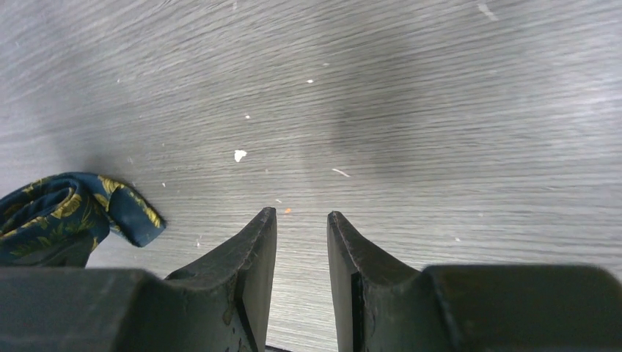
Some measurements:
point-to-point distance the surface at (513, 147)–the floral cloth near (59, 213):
12 inches
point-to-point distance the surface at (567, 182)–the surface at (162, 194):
10 inches
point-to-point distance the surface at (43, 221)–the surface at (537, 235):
12 inches
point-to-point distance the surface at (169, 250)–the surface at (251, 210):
5 inches
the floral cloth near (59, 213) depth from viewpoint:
9 inches
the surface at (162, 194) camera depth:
10 inches
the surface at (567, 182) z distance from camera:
5 inches
